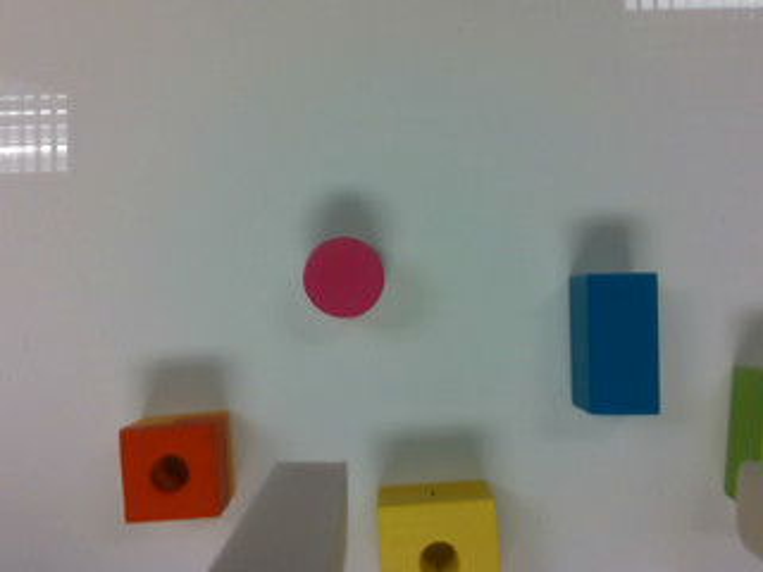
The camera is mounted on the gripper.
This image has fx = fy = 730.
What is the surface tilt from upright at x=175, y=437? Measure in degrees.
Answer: 87°.
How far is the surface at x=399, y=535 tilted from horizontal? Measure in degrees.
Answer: 3°.
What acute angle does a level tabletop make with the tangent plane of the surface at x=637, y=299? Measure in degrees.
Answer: 1°.
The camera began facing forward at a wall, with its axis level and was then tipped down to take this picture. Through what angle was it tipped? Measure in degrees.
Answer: 89°.
